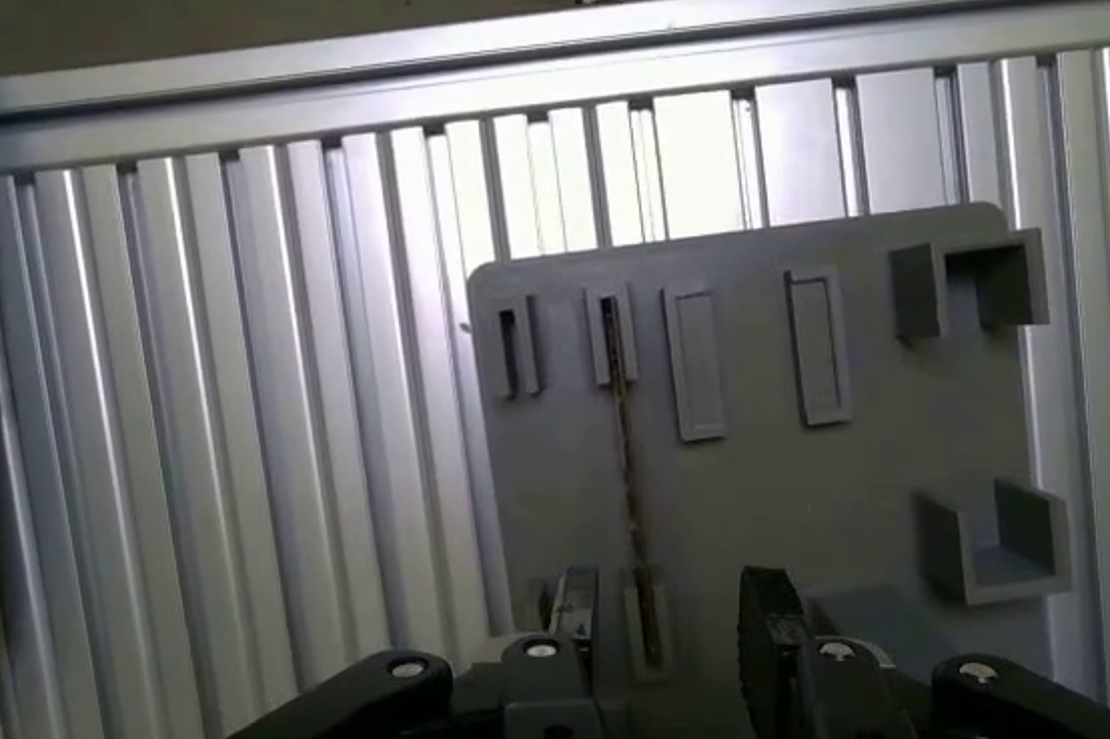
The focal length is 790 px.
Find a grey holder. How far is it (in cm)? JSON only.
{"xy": [992, 537], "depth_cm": 30.6}
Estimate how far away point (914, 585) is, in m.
0.31
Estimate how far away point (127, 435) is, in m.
0.31
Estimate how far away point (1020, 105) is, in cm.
30.3
